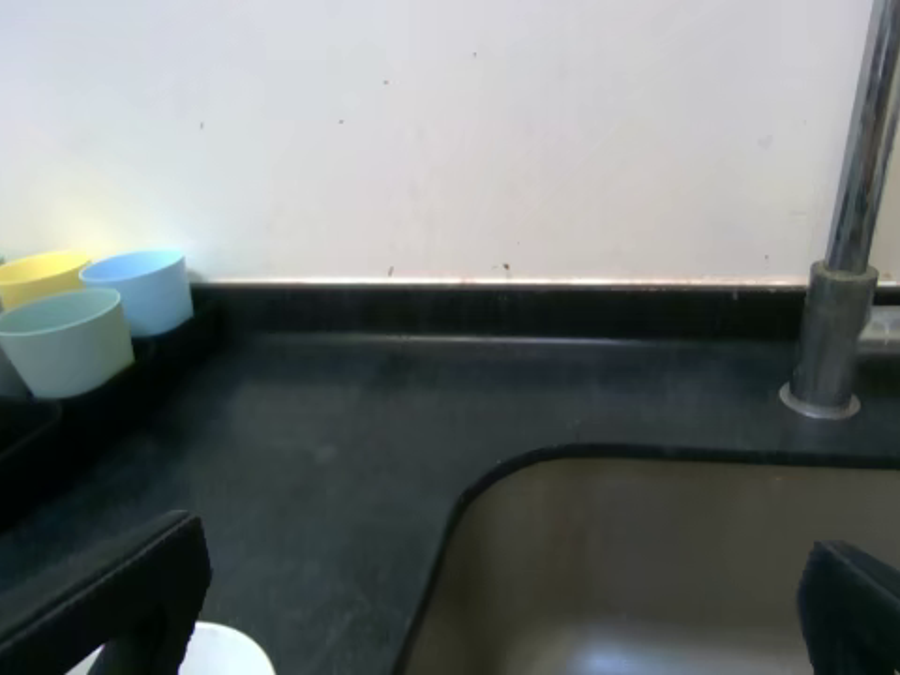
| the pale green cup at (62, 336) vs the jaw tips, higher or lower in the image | Higher |
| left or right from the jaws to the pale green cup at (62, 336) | Left |
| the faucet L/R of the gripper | Right |
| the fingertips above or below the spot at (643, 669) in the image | Above |
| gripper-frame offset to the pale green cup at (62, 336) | Left by 28.2 cm, down by 10.1 cm and forward by 26.4 cm |
